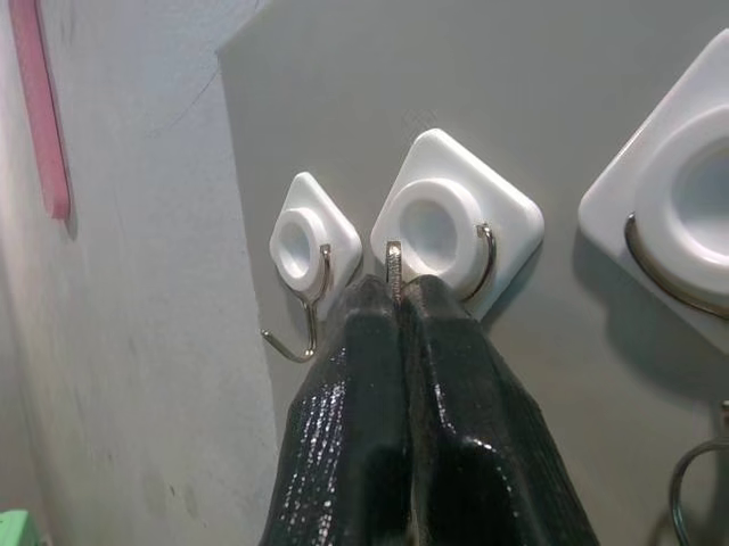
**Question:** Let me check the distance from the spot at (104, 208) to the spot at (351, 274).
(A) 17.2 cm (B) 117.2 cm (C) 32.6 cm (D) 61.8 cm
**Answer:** (C) 32.6 cm

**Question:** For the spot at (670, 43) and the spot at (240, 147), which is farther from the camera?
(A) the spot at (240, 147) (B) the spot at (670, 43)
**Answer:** (A) the spot at (240, 147)

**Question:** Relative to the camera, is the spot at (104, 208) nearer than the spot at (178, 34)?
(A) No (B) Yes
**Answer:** (A) No

